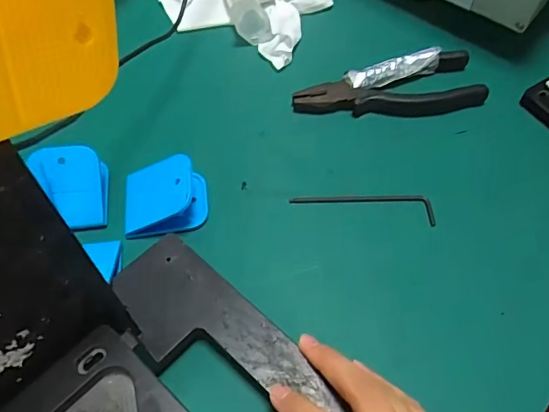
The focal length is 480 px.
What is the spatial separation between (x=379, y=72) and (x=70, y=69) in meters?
0.304

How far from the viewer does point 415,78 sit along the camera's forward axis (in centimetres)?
40.7

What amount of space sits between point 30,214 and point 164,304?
14.1 centimetres

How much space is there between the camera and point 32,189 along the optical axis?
158mm

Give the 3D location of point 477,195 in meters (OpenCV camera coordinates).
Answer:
(0.177, -0.009, 0.410)

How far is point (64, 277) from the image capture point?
0.646ft

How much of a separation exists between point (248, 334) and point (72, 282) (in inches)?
4.39

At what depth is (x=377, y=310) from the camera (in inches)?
19.83

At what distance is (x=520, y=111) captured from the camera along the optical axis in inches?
14.98

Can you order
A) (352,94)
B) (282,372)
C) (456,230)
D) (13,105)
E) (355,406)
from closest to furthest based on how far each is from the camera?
(13,105)
(355,406)
(282,372)
(352,94)
(456,230)

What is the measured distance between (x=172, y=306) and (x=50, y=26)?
0.196 m

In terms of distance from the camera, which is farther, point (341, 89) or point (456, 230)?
point (456, 230)

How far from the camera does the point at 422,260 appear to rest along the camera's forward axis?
1.521 ft

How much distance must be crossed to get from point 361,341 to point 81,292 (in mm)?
367

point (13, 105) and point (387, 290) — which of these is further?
point (387, 290)

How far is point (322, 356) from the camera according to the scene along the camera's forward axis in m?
0.261

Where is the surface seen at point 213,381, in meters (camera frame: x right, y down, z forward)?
(-0.035, 0.102, 0.284)

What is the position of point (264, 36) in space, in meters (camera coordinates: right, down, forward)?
(-0.008, -0.150, 0.429)

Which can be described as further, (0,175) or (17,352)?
(17,352)

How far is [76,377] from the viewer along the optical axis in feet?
0.724

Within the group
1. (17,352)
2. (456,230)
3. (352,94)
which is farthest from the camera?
(456,230)

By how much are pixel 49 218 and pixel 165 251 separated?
0.138 m

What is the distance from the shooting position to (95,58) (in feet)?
0.455
